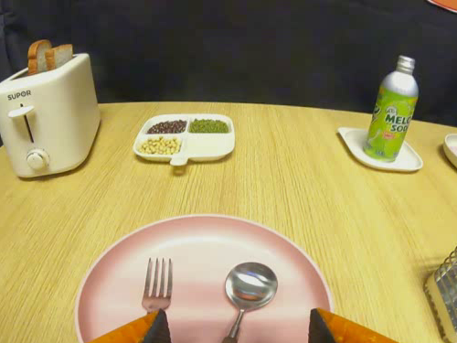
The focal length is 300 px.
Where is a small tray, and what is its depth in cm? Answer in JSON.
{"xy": [206, 147], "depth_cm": 43.2}
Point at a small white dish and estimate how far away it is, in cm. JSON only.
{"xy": [409, 163], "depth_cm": 44.2}
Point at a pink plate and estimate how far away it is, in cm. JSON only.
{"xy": [206, 243], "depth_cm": 28.3}
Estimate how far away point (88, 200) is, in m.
0.340
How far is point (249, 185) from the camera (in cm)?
38.2
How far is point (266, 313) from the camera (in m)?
0.225
